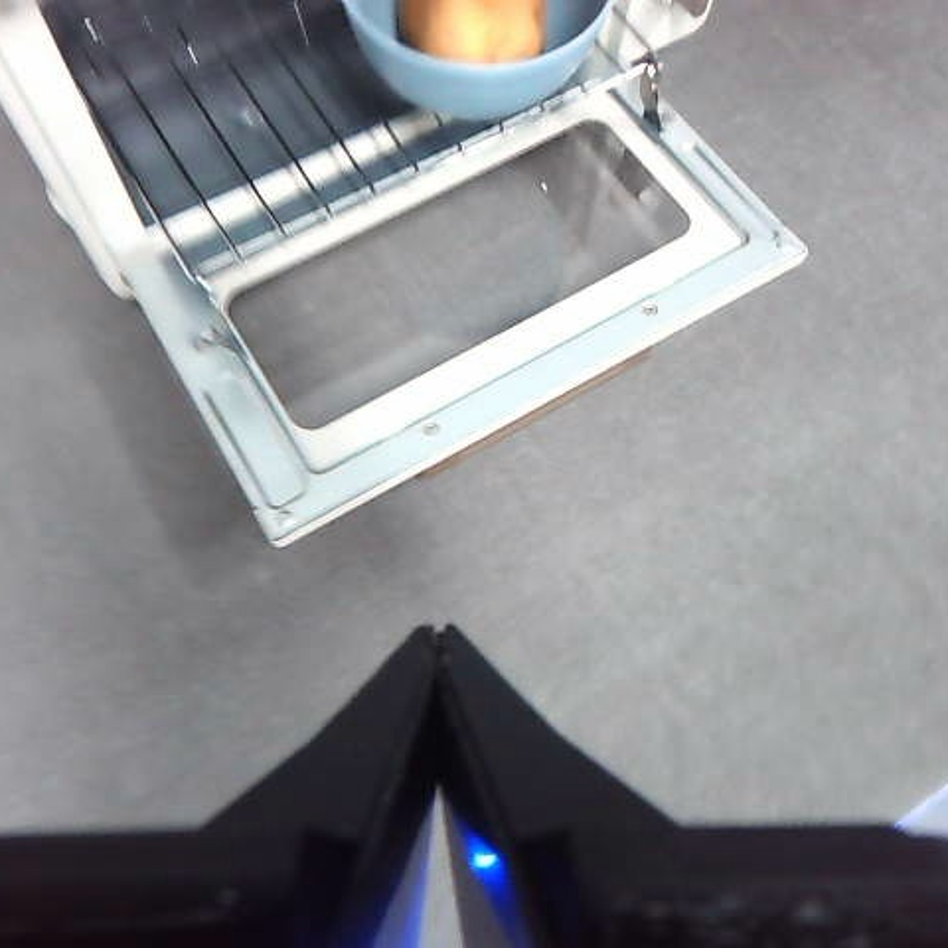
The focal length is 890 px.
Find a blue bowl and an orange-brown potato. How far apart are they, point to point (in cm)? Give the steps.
Blue bowl: at (463, 89), depth ≈ 40.1 cm
Orange-brown potato: at (471, 30), depth ≈ 40.7 cm
Gap across the image ≈ 2.9 cm
Depth gap = 40.7 − 40.1 = 0.6 cm
Total distance = √(gap across the image² + depth gap²) = √(2.9² + 0.6²) = 3.0 cm
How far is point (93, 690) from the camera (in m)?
0.399
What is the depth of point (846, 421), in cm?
45.2
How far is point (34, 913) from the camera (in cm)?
5.2
